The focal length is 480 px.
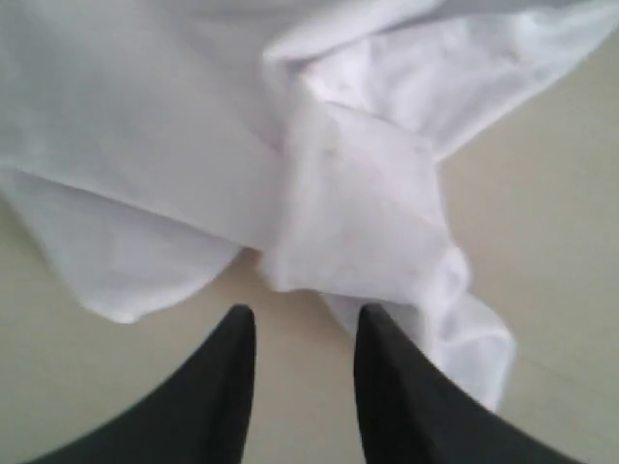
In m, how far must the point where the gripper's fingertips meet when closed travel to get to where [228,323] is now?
0.026

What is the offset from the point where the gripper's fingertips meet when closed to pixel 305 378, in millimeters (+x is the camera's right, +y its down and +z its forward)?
(-1, 61, 146)

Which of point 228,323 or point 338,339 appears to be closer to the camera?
point 228,323

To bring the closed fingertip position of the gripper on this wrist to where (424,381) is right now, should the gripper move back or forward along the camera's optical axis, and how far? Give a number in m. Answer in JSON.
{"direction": "back", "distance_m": 0.037}

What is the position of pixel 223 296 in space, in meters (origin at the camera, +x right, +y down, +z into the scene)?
(-0.048, 0.048, 0.269)

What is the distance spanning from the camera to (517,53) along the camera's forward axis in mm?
238

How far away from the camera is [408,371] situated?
0.086 meters

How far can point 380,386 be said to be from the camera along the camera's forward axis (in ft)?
0.298

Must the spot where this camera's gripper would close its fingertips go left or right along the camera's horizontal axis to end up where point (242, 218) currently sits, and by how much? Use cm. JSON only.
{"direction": "left", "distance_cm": 3.6}

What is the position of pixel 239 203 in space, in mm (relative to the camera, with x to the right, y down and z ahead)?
(-38, -5, 264)

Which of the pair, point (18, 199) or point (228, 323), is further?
point (18, 199)

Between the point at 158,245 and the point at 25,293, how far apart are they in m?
0.088

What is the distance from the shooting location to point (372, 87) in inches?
9.75

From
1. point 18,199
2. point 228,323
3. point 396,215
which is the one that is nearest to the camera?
point 228,323

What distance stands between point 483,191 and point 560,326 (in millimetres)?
79

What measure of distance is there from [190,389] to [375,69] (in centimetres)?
20.6

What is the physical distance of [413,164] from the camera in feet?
0.782

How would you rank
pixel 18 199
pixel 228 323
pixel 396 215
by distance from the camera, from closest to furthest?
pixel 228 323, pixel 396 215, pixel 18 199

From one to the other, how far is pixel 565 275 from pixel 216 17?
22.5 cm

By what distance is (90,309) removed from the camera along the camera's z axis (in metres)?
0.278

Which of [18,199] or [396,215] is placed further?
[18,199]

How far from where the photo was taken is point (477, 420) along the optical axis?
0.071 meters

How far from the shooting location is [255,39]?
25.4cm

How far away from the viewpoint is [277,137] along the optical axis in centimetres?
25.7

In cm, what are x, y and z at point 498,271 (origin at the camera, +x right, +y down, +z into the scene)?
(9.8, 3.1, 24.8)

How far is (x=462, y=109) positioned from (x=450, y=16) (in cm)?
4.6

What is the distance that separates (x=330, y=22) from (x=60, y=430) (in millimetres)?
283
